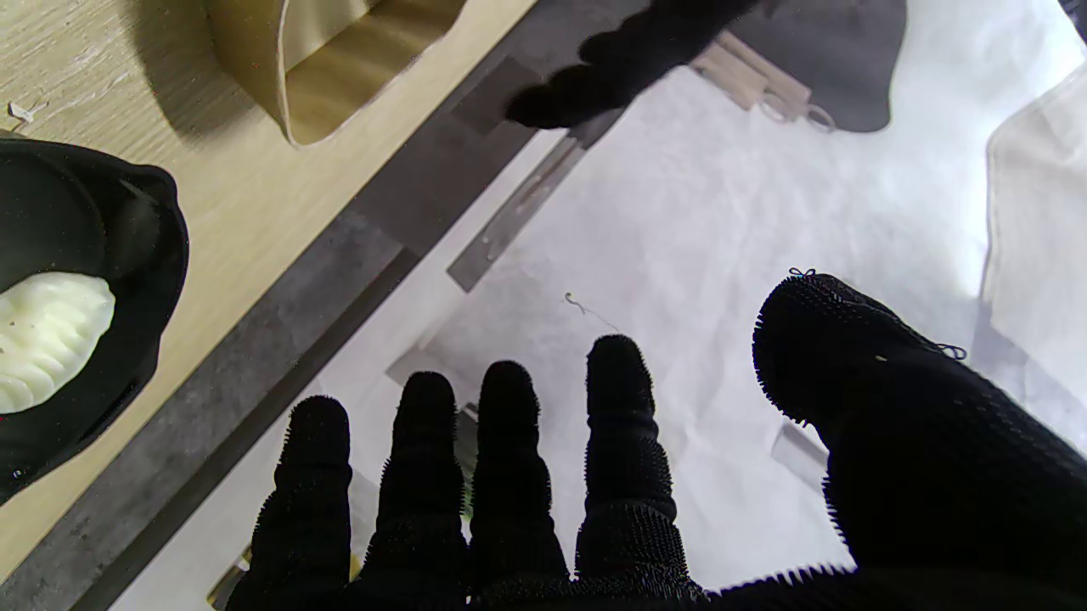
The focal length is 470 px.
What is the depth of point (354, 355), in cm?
44.9
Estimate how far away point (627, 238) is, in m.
0.55
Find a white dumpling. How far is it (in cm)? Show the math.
Position in the image: (46, 336)
Opposite edges: (57, 271), (57, 390)
Span in the image = 390 − 271 = 119 px
True span ≈ 5.1 cm
Distance from the camera = focal length × true span / span in the image = 470 × 5.1 / 119 = 20.1 cm
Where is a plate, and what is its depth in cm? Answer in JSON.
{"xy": [144, 245], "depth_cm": 20.7}
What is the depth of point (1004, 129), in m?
0.78
